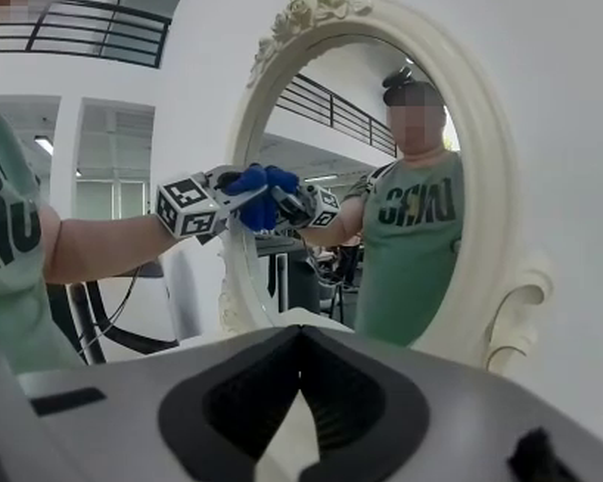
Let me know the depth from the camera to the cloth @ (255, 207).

16.9 in

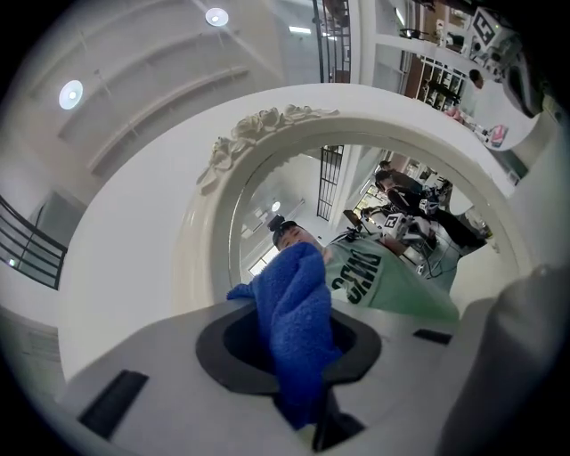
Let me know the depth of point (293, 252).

3.6 in

